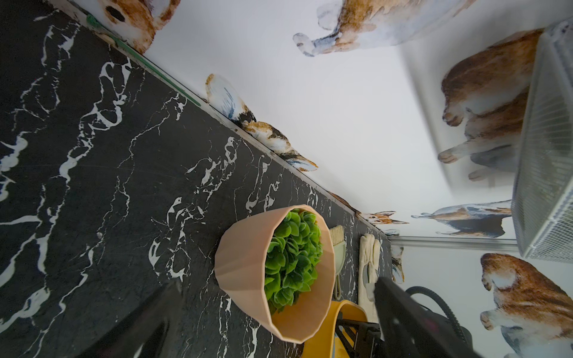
Would the tool's pointing direction hit within 5 centimetres of the pink plant pot at x=242, y=266? Reply YES or NO.
Answer:
NO.
By how much should the gripper move forward to bring its tips level with the pink plant pot at x=242, y=266?
Answer:
Roughly 8.6 centimetres.
